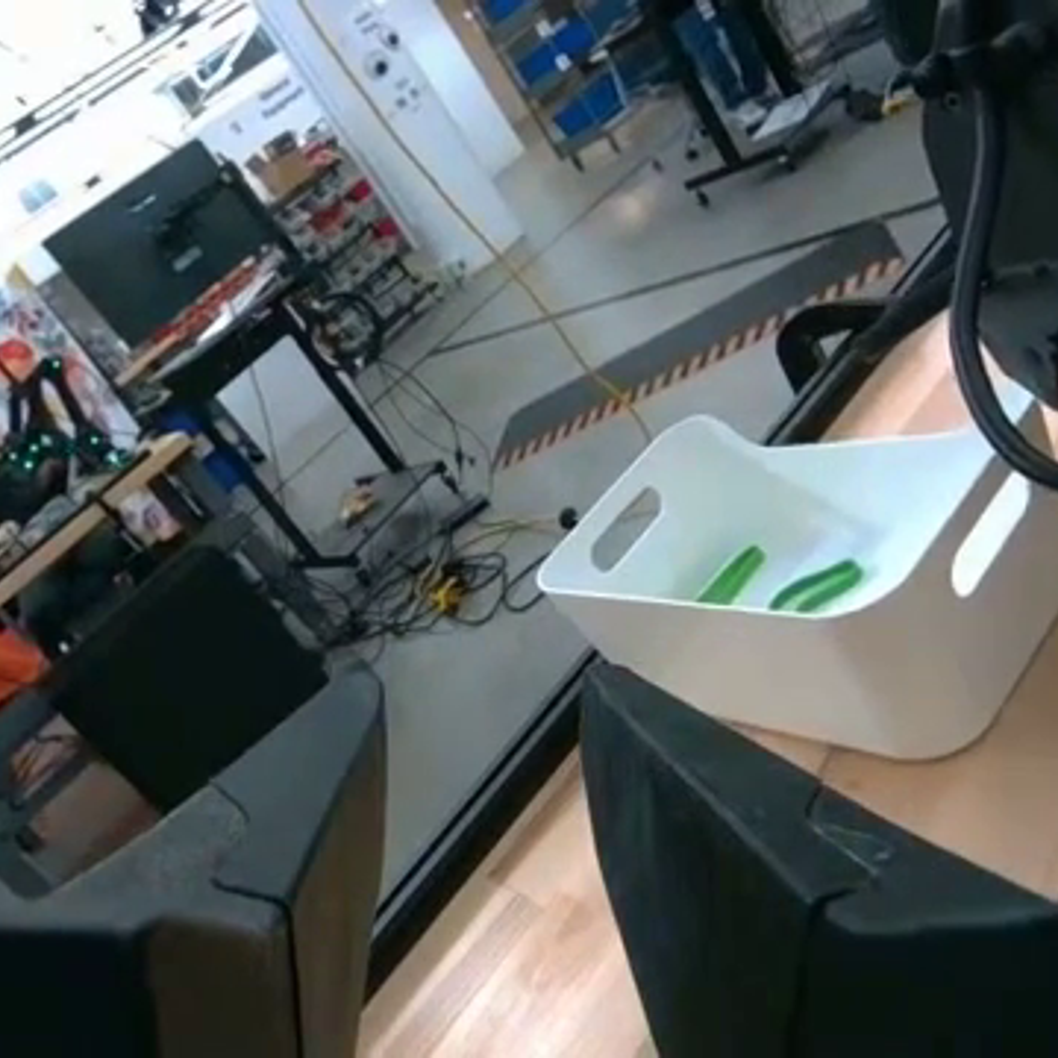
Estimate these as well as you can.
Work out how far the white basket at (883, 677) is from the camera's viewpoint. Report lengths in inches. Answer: 12.8 inches, roughly.
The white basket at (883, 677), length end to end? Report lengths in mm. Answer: Estimated 207 millimeters.
